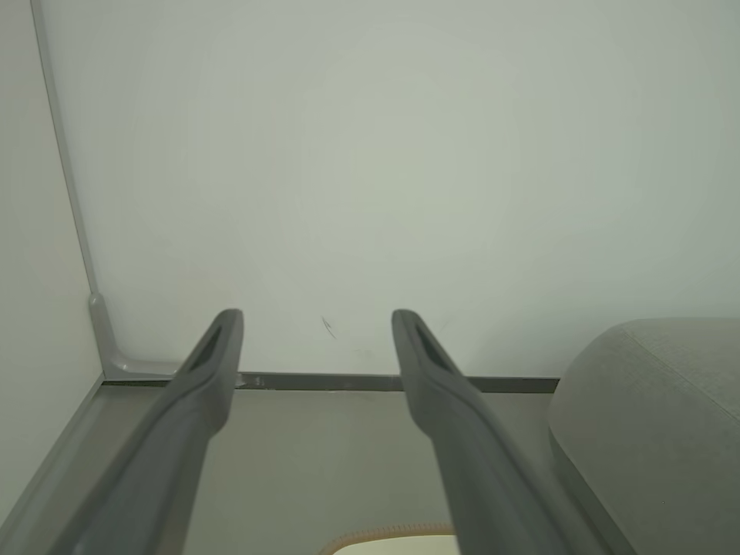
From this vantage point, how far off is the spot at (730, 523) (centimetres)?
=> approx. 42.9 cm
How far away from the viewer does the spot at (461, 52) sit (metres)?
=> approx. 0.698 m
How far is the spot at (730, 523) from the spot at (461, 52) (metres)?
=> approx. 0.771 m
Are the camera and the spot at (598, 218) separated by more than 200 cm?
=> no
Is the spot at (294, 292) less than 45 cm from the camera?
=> no
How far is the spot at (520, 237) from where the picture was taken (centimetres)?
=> approx. 86.1 cm
